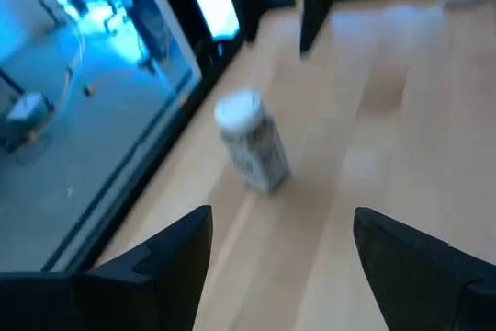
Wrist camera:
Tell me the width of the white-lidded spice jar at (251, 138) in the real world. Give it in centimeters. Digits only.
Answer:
5.0
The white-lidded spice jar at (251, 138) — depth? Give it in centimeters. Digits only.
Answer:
27.2
